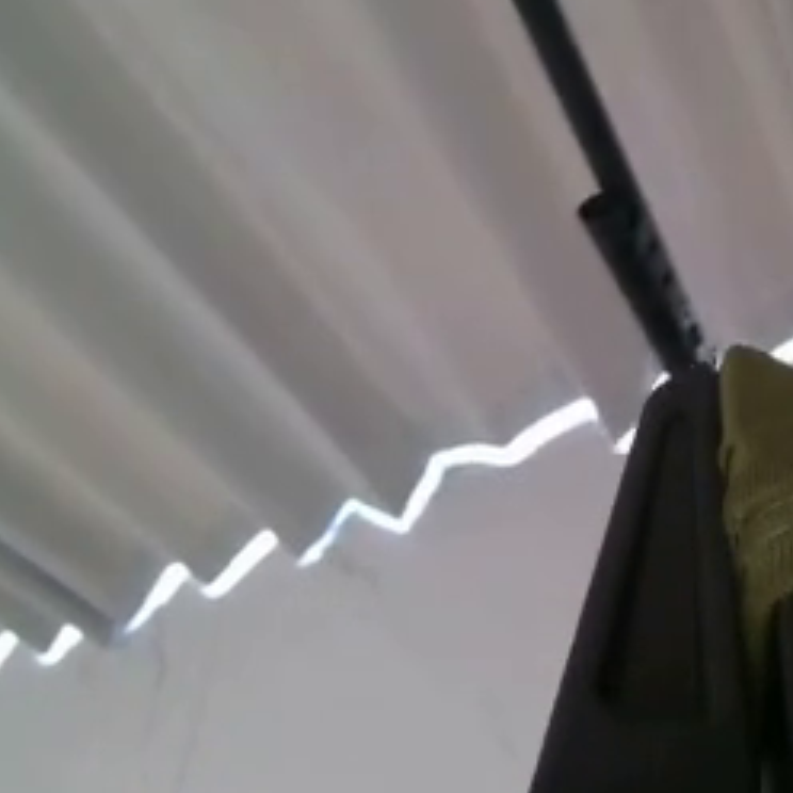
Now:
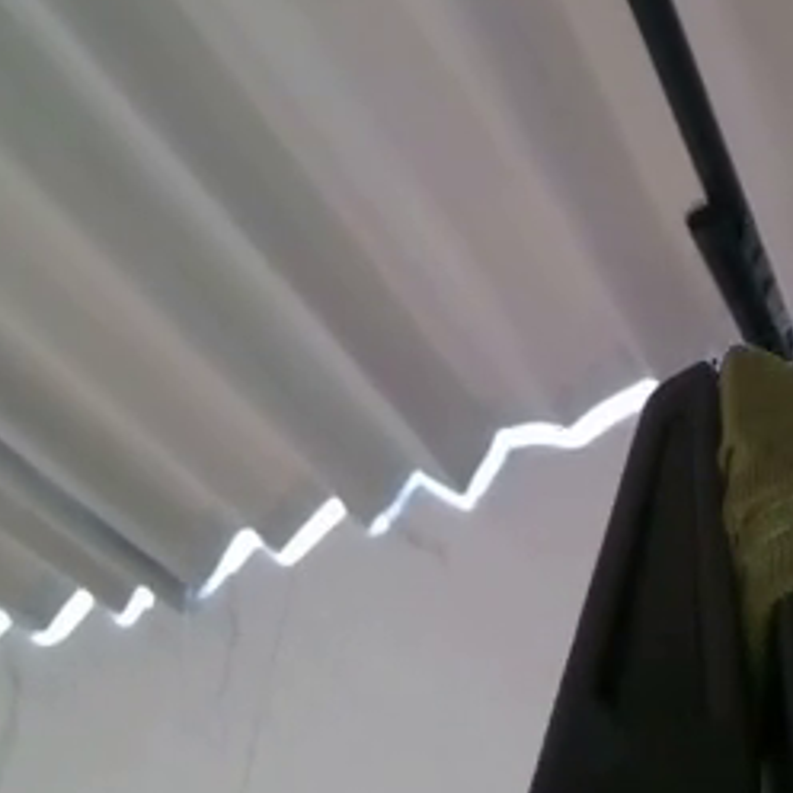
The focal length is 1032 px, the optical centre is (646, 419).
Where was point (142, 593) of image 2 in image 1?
[68, 631]
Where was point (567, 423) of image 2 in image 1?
[502, 443]
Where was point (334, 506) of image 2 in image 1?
[265, 537]
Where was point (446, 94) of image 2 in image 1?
[366, 109]
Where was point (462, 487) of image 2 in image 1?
[396, 511]
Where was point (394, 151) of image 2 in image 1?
[316, 169]
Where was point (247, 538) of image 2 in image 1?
[176, 573]
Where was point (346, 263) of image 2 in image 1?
[270, 285]
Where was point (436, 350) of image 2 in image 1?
[366, 372]
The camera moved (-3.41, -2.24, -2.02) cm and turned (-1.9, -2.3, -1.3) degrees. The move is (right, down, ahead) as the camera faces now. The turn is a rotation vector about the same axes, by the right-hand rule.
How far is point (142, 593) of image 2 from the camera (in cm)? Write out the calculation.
Match in image 1: (68, 631)
Lens distortion: too large to triangulate
Depth ~ 175.7 cm
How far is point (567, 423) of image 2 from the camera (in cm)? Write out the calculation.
Match in image 1: (502, 443)
Lens distortion: small
With the camera's turn undone = (502, 443) rotated by (1.9, 2.3, 1.3) degrees = (544, 406)
Shift in x = 544 - 567 = -23 px
Pixels from centre = 544 - 646 = -102 px
Depth = (focal length * move right - pixels from centre * move ahead) / shift = (1032 * (-3.41) - (-102) * (-2.02)) / (-23) = (-3519.12 - 206.04) / (-23) = -3725.16 / (-23) = 162.0 cm
